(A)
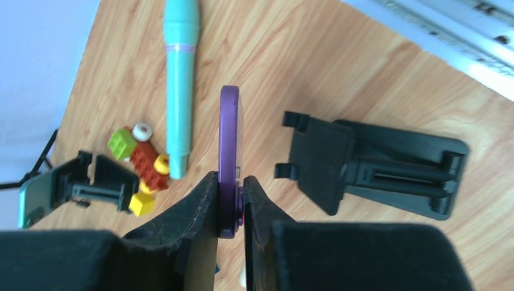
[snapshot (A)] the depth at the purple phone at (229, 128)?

4.9 in.

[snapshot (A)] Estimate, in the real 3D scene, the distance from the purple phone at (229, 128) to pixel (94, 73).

19.2 in.

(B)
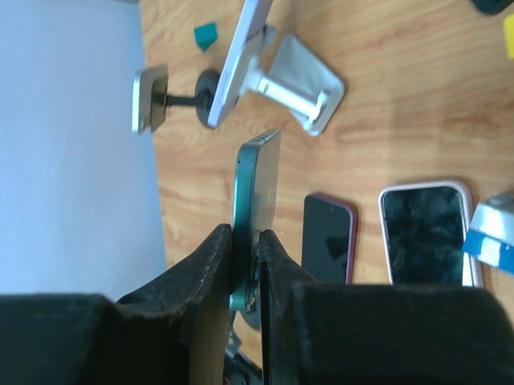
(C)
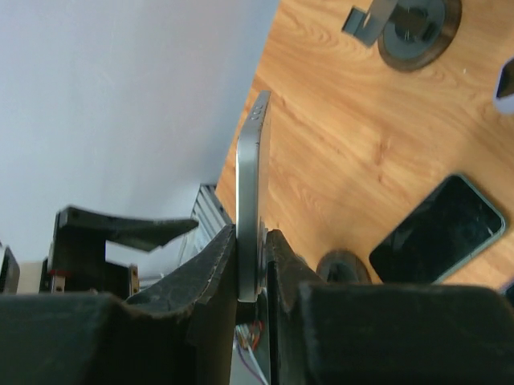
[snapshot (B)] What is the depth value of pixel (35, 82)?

27.5 in.

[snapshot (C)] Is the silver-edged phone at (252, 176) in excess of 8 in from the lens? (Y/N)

N.

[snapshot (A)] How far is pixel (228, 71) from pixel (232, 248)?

8.9 in.

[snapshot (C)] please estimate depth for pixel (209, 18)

23.0 in.

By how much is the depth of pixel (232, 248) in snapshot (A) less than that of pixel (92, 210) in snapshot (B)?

16.0 in.

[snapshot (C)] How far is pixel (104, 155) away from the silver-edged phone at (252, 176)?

24.1 in.

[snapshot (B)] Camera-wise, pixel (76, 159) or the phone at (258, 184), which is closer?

The phone at (258, 184).

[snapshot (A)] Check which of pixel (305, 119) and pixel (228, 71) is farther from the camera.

Pixel (228, 71).

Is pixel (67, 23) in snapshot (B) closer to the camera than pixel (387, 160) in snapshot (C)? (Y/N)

N.

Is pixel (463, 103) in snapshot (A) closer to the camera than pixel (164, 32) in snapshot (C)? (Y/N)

Y.

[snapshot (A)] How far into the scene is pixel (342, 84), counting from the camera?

11.5 in.

